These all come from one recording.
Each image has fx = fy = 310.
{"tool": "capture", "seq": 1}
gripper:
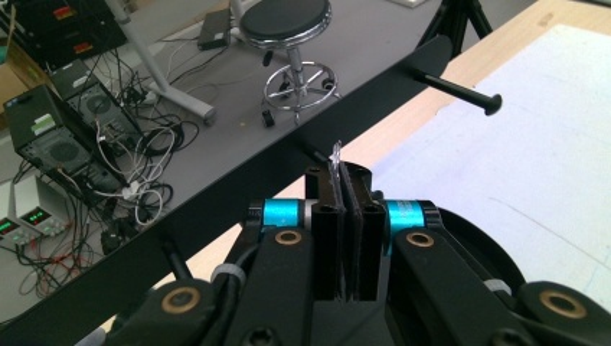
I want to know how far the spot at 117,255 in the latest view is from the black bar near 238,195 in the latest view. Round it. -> 0.05 metres.
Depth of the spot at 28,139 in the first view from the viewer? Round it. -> 1.04 metres.
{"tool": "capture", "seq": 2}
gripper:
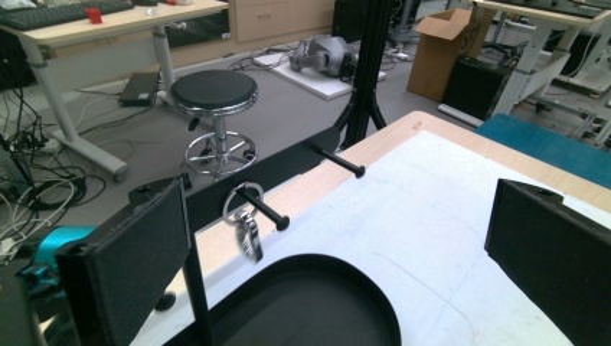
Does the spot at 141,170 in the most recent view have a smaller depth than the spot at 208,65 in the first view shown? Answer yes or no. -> Yes.
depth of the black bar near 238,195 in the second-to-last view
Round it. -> 0.12 metres.
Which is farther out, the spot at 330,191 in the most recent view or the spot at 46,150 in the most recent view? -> The spot at 46,150 in the most recent view.
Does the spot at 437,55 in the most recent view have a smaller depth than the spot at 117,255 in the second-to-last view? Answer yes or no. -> No.
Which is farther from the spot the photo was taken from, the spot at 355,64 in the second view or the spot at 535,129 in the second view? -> The spot at 355,64 in the second view.
